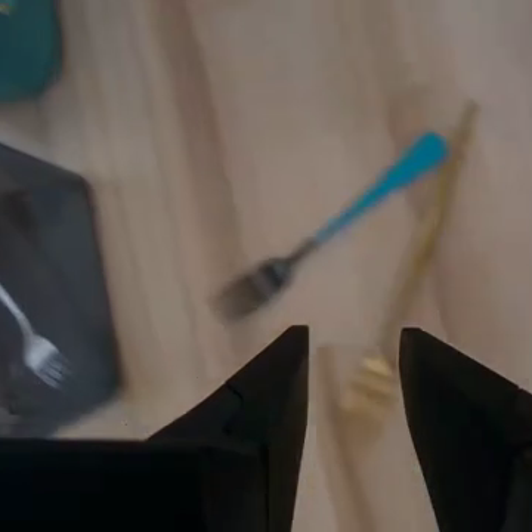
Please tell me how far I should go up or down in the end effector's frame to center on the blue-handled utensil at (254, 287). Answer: down: 6.2 cm
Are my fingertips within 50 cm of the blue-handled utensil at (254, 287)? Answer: yes
